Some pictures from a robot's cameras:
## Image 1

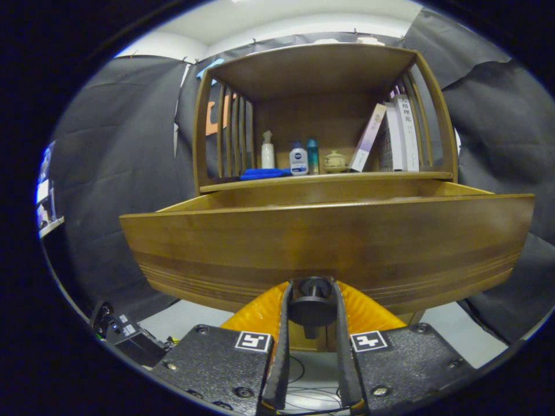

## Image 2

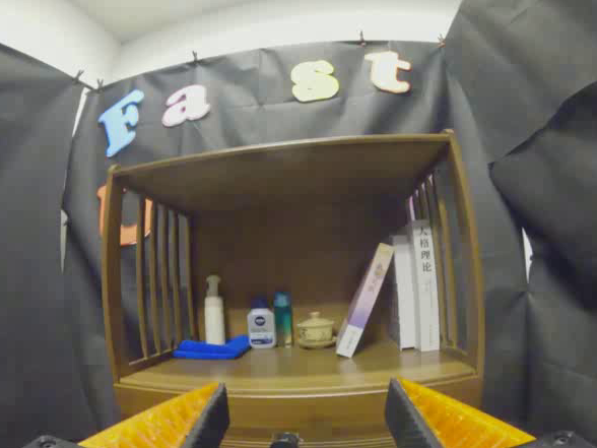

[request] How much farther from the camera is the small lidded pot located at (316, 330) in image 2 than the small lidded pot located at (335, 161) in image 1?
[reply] 9.5cm
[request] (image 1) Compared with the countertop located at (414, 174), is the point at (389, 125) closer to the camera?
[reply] no
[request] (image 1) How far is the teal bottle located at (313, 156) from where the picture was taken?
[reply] about 59.7cm
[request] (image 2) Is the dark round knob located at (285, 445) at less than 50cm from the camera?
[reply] yes
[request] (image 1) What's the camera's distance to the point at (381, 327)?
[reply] about 6.2cm
